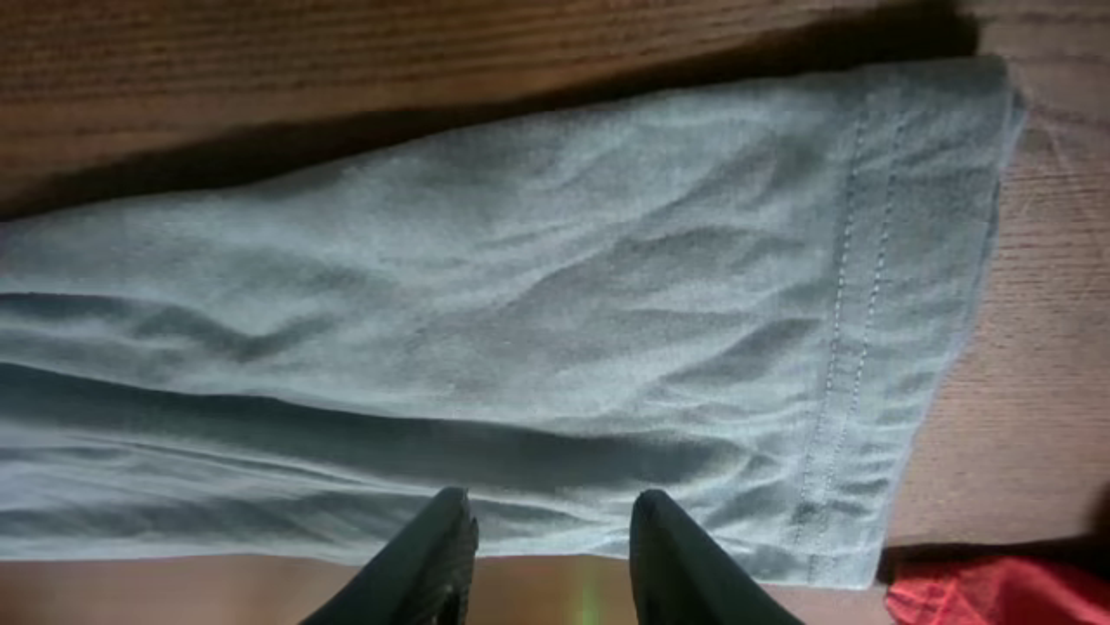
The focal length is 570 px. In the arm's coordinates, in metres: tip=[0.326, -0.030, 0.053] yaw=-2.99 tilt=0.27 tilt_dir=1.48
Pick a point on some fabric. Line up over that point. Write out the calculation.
Fabric: at (568, 309)
Spot straight below the gripper: (565, 313)
Offset right in the image ≈ 0.000 m
Offset up in the image ≈ 0.001 m
Image right, in the arm's axes = (cos(yaw), sin(yaw)) = (cos(-2.99), sin(-2.99)) = (-0.989, -0.151)
Image up, in the arm's axes = (-sin(yaw), cos(yaw)) = (0.151, -0.989)
Move = offset right × image right + offset up × image up = 0.000 × (-0.989, -0.151) + 0.001 × (0.151, -0.989) = (0.000, -0.001) m
Target = tip + move = (0.326, -0.030) + (0.000, -0.001) = (0.326, -0.031) m
Distance to move = √(0.000² + (-0.001)²) = 0.001 m
Already lined up (within 0.02 m)? 0.001 < 0.02, so yes
